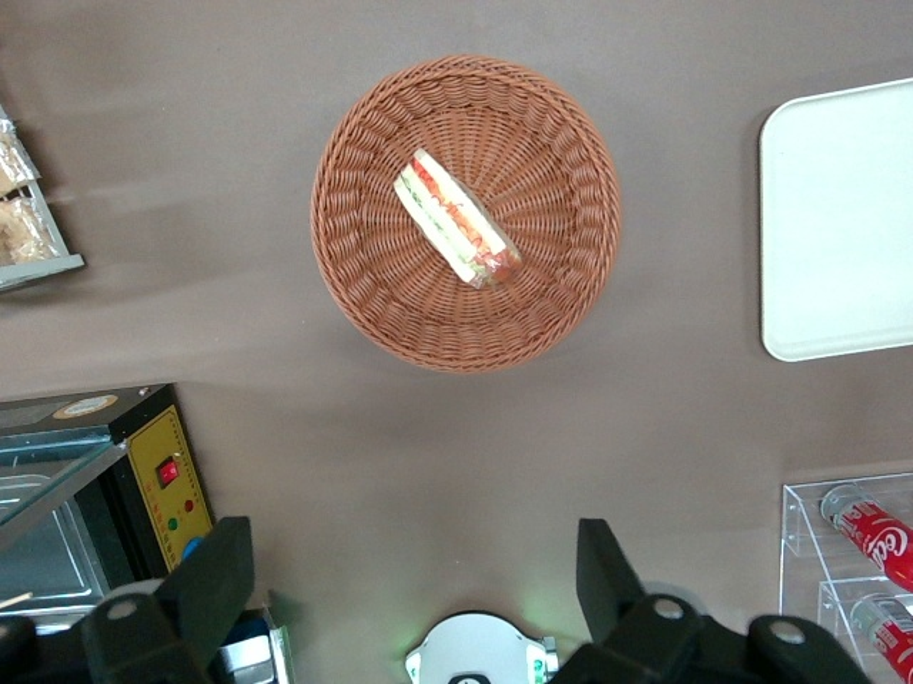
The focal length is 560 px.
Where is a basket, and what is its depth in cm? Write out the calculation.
Pixel: (495, 121)
Opposite edges: (428, 366), (504, 62)
Size in pixels = sqrt((504 - 428)^2 + (366 - 62)^2) = 313 px
Actual size ≈ 29.1 cm
Depth = focal length * actual size / size in pixels = 560 * 29.1 / 313 = 52.1 cm
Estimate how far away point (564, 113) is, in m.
0.487
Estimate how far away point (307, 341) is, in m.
0.626
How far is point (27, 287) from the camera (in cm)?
62.1
